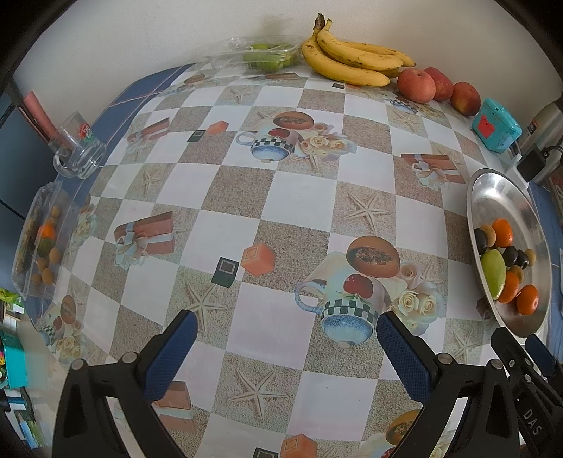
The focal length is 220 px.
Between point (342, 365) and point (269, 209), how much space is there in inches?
6.12

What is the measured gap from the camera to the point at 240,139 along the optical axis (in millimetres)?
242

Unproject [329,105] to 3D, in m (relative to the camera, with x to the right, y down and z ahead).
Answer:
(0.064, -0.206, 0.258)

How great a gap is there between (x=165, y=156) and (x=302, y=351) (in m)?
0.286

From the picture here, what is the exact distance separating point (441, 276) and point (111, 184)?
0.442 metres

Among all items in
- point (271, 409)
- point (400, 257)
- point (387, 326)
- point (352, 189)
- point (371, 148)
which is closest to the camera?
point (387, 326)

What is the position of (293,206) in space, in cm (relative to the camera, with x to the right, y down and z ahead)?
(0.8, -4.0, 20.5)

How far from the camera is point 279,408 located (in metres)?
0.143

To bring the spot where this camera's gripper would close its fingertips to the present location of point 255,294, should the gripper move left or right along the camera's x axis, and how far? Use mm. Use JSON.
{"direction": "left", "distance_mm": 25}

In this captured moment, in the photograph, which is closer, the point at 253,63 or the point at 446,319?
the point at 446,319

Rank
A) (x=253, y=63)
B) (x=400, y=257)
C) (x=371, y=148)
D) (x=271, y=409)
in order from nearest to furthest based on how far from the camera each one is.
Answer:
1. (x=271, y=409)
2. (x=400, y=257)
3. (x=371, y=148)
4. (x=253, y=63)

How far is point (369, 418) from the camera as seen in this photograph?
133 mm

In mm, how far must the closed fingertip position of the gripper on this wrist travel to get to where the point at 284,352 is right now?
57

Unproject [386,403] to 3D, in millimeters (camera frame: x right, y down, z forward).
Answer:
(88, 135, 137)

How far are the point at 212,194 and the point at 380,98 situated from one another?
0.303m

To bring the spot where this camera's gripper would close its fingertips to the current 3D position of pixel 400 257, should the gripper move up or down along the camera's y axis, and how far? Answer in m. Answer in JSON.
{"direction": "up", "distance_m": 0.026}

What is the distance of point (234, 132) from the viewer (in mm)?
248

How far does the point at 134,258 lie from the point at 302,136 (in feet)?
0.791

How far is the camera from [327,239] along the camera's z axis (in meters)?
0.192

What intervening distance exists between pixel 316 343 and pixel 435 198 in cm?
20.5

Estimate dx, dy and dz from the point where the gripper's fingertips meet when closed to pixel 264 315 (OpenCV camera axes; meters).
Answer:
(-0.016, 0.020, 0.041)

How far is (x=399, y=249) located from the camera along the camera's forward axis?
0.185 metres

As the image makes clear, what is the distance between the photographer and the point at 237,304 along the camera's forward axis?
175mm

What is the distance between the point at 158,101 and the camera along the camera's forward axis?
0.963 ft

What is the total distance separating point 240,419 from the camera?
0.456ft

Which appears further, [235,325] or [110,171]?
[110,171]

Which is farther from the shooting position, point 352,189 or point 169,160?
point 169,160
